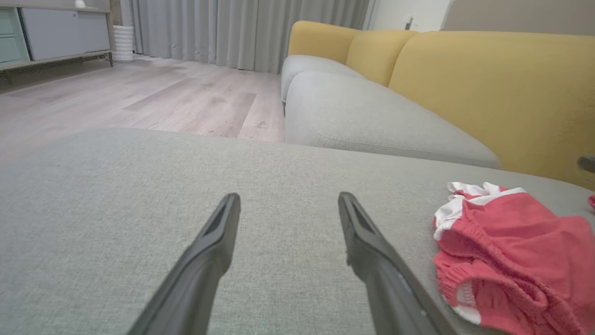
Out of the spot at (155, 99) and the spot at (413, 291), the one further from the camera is the spot at (155, 99).
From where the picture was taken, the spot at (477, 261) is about 0.6 feet away.
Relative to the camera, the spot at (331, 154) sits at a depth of 1.4 feet.
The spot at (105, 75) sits 7.0 feet from the camera.
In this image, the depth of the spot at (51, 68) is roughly 6.8 feet.
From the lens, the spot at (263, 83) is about 9.2 feet away.
